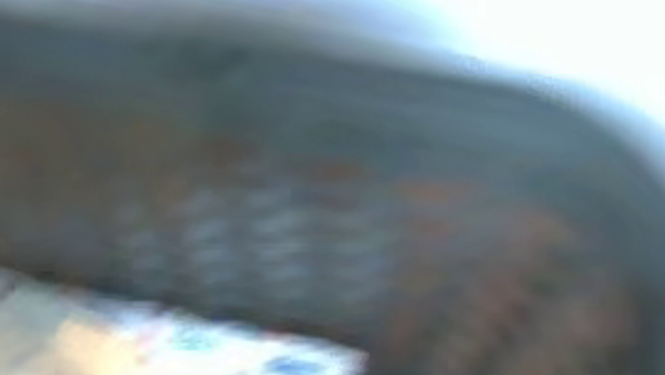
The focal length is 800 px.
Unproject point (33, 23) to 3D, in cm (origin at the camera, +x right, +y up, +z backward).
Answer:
(-10.8, 5.9, -29.0)

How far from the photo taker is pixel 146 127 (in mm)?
287

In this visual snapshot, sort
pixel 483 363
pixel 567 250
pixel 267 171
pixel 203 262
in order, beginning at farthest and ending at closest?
pixel 203 262
pixel 483 363
pixel 267 171
pixel 567 250

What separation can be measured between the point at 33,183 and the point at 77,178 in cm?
2.8

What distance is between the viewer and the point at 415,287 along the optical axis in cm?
33.2

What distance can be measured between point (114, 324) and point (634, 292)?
273 millimetres

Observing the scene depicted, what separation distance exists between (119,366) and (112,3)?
0.212 meters

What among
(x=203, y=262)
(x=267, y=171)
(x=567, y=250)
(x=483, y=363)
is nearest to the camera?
(x=567, y=250)

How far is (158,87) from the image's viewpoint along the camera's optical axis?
0.279 meters

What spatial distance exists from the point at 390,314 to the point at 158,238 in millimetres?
111

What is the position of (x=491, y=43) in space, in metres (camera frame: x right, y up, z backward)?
(0.082, 0.074, -0.433)

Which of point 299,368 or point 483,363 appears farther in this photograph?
point 299,368

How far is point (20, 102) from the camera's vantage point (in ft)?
0.987

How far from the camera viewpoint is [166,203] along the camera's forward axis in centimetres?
33.0

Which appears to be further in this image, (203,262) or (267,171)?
(203,262)

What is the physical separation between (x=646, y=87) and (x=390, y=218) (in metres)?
0.215

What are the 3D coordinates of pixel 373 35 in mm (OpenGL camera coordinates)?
(21, 81, -449)

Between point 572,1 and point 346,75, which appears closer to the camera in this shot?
point 346,75

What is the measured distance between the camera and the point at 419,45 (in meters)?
0.447

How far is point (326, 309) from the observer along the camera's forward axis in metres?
0.381

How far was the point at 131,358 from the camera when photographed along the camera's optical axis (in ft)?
1.327

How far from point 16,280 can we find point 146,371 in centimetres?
8.9

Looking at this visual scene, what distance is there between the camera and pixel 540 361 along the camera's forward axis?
26.8cm
